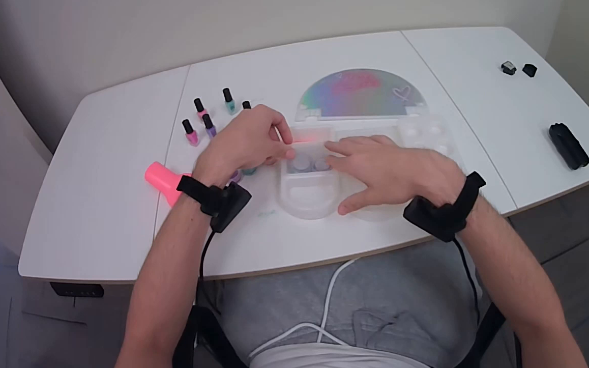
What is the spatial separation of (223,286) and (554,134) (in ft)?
2.336

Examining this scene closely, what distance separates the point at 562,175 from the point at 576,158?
0.055 meters

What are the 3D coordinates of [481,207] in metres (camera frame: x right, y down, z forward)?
(0.202, 0.030, 0.297)

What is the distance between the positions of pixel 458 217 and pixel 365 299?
210 millimetres

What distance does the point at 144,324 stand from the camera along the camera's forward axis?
322 mm

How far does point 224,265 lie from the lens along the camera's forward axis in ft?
1.566

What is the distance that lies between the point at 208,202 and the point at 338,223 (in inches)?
7.66

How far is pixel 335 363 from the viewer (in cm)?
36.3

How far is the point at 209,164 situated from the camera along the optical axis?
1.243 ft

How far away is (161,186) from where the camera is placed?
20.22 inches

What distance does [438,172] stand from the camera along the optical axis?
307 millimetres

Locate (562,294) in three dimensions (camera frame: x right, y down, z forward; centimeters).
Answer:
(96.4, 45.3, 78.7)

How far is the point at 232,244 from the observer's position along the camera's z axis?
19.05 inches

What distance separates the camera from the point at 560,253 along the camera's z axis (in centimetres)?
97.3

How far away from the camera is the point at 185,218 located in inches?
14.14

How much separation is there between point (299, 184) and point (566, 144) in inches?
20.85

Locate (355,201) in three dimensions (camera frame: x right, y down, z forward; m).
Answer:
(0.077, 0.023, 0.395)

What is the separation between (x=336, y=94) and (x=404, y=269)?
36.7 cm
